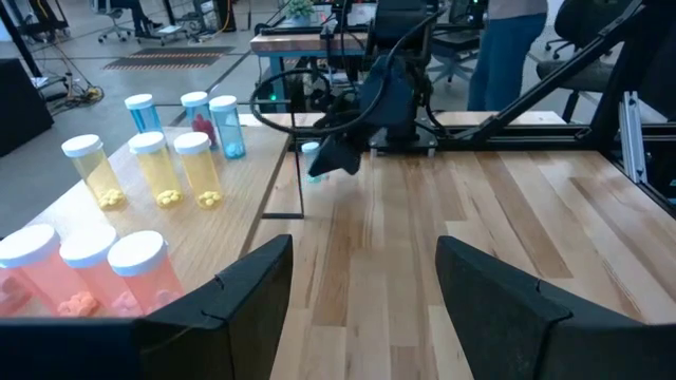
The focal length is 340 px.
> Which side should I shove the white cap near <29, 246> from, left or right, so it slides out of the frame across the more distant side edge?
left
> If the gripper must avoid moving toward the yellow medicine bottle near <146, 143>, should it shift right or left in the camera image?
right
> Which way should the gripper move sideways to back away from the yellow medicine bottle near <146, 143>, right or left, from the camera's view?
right
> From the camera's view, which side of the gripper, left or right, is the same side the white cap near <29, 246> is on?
left
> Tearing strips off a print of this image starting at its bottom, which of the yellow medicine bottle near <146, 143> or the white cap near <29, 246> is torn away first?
the white cap
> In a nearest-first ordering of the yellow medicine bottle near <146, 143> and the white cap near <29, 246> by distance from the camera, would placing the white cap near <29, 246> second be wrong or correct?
wrong
